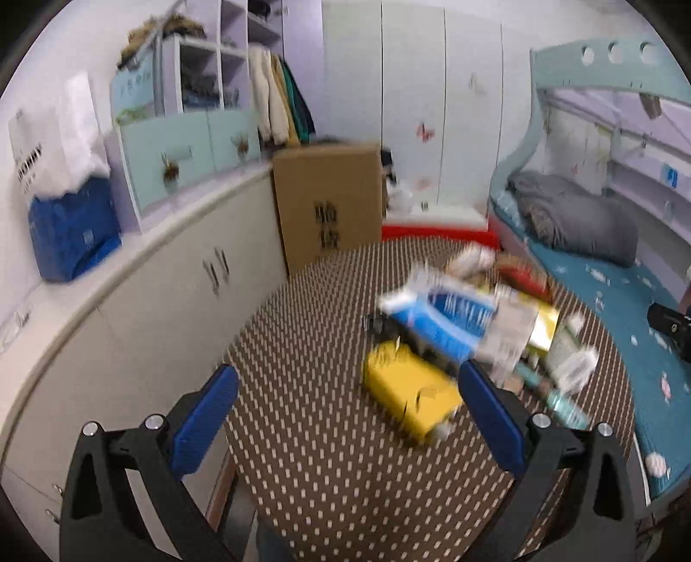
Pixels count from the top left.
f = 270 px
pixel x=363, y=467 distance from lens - 191 millimeters
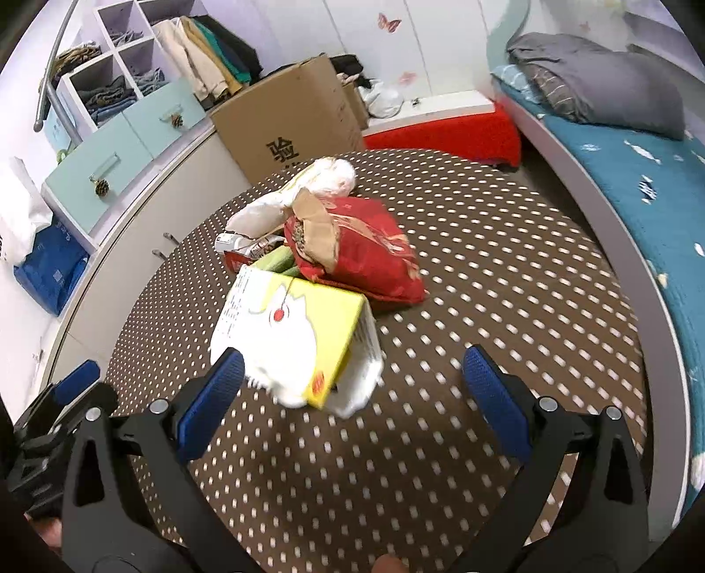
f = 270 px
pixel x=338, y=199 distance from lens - 191 millimeters
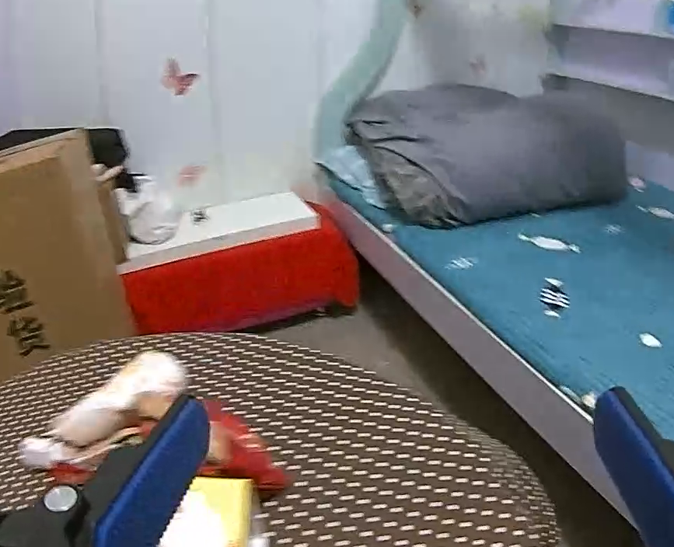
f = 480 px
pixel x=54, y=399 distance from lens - 399 millimeters
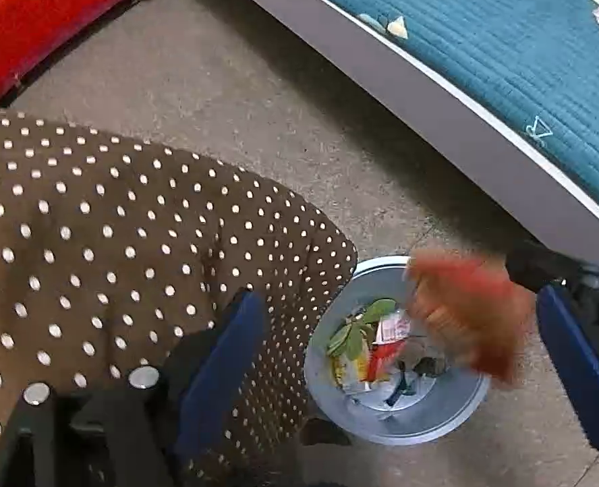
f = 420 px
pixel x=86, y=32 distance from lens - 1182 millimeters
